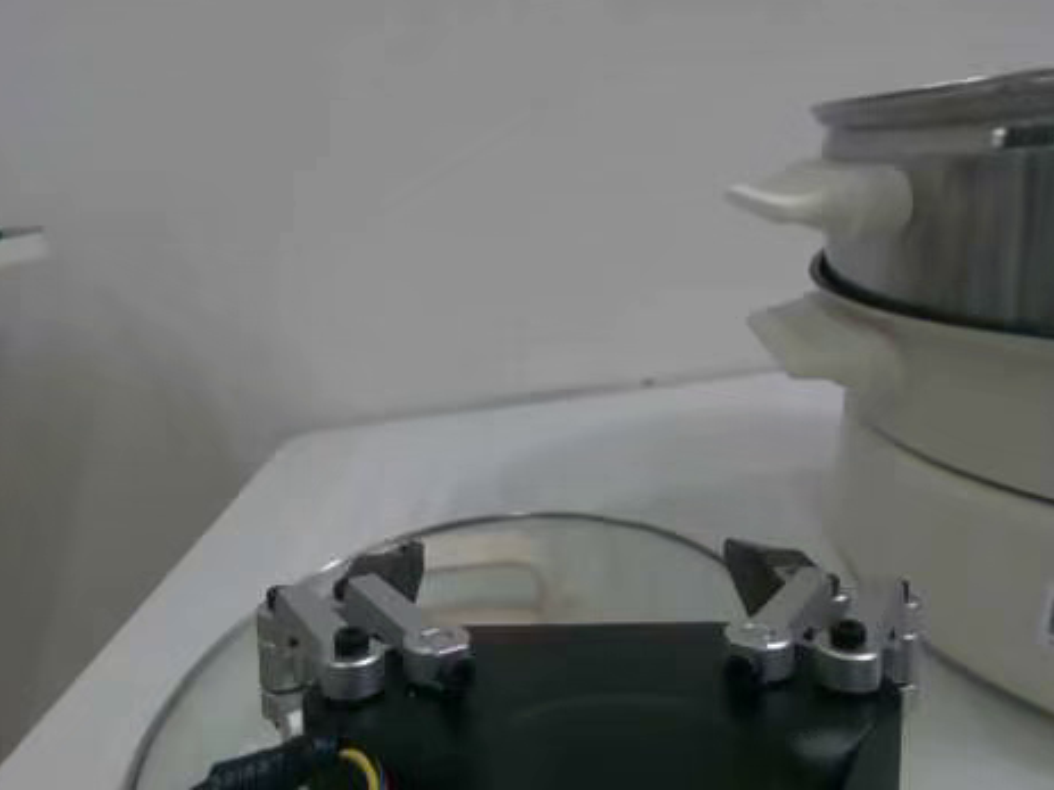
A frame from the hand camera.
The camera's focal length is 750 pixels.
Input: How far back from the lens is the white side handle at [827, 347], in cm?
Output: 28.8
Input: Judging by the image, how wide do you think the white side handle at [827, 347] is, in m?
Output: 0.027
